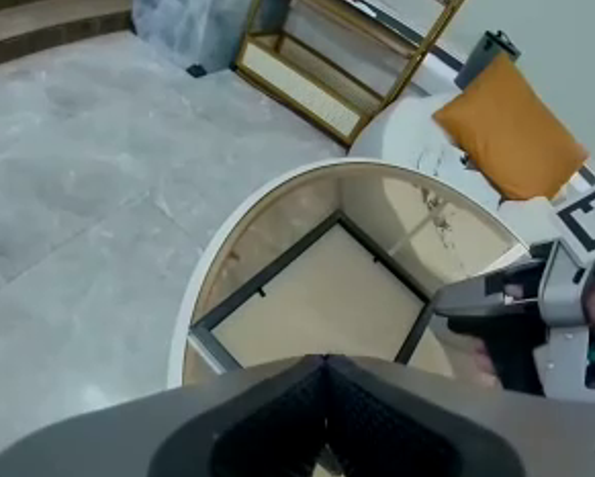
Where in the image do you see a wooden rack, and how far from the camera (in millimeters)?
<344, 23>, 918 mm
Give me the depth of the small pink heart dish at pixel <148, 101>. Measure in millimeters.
This photo doesn't show any small pink heart dish.
